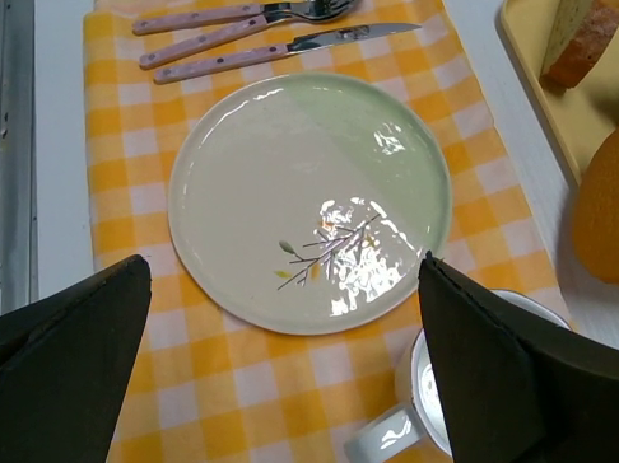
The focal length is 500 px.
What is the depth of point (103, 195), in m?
0.375
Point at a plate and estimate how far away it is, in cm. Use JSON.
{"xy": [311, 200], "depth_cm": 37.2}
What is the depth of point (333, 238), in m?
0.360
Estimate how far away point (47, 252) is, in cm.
37.3
